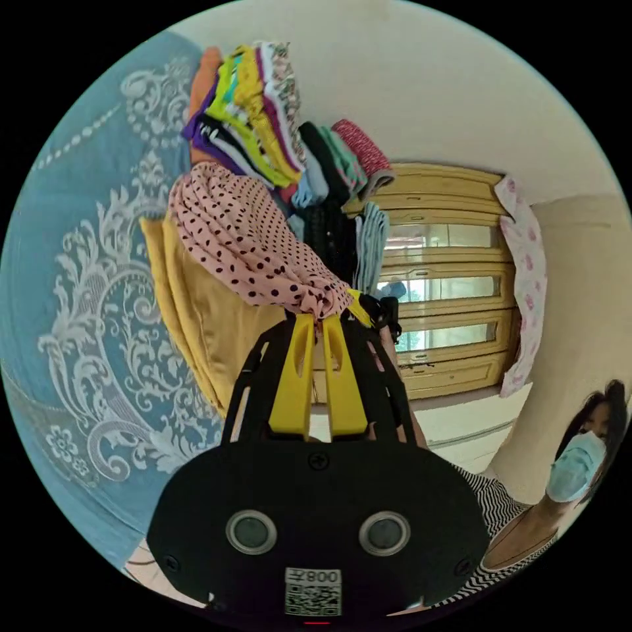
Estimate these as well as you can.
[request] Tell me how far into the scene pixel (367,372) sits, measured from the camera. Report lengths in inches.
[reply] about 3 in
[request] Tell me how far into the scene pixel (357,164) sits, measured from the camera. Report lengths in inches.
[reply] about 24 in
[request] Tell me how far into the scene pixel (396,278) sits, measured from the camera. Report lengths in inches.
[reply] about 48 in
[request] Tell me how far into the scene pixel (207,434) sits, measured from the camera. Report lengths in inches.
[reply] about 10 in
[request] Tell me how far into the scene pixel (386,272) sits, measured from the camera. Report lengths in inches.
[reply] about 48 in
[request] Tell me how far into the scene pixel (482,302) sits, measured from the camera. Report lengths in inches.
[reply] about 44 in
